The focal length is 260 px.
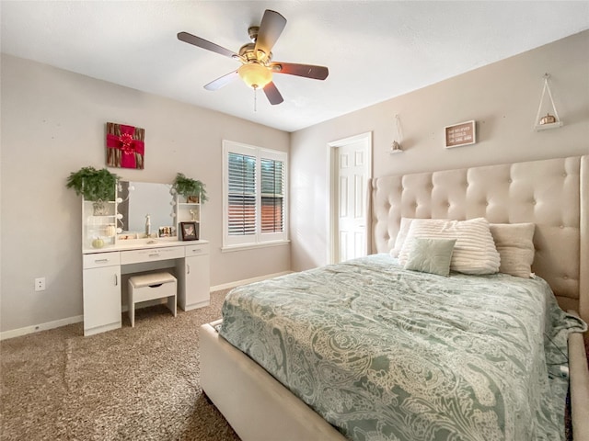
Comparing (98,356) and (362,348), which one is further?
(98,356)

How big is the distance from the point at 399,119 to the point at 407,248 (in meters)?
1.63

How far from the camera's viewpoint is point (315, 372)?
96 cm

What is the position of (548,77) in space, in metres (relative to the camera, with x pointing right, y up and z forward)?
(2.05, 1.15, 2.07)

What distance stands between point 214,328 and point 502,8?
2.81 m

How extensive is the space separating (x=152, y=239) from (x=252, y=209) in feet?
4.85

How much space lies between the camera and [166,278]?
278 centimetres

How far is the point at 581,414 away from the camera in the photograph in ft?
3.43

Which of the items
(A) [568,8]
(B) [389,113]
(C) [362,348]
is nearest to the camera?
(C) [362,348]

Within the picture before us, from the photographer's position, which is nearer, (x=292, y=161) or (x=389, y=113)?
(x=389, y=113)

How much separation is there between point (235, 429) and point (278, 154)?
3685 millimetres

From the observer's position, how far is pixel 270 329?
46.5 inches

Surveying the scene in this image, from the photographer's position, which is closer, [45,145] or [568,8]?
[568,8]

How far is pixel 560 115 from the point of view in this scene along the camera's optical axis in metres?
2.03

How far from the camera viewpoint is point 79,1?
168cm

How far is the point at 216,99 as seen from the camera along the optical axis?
315 cm

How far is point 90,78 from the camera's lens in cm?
266

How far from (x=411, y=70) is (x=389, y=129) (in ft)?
2.37

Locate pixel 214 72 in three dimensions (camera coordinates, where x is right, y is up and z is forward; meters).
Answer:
(-0.78, 1.45, 2.51)

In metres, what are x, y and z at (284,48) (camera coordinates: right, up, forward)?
(-0.08, 1.43, 2.13)

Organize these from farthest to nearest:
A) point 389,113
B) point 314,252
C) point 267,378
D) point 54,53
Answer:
point 314,252, point 389,113, point 54,53, point 267,378

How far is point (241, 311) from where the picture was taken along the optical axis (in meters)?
1.38

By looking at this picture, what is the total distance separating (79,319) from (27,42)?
8.37 ft
